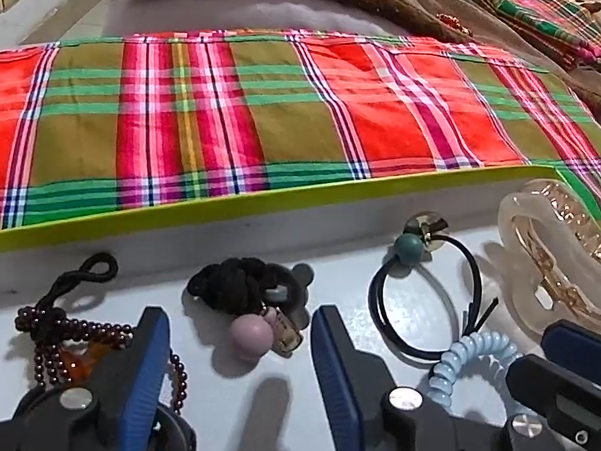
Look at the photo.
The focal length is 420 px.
To carry the pink bead at (253,336) over to the teal bead at (410,246), should the arm head toward the right side of the frame?
yes
Plotting raw top-origin pixel (x, y) centers on a standard y-up chart, which point sits nearer the chart's bottom, the teal bead at (410,246) or the pink bead at (253,336)?
the teal bead
If a cursor that belongs on the teal bead at (410,246) sat on the pink bead at (253,336) instead, which way would it be off, left or right?
left
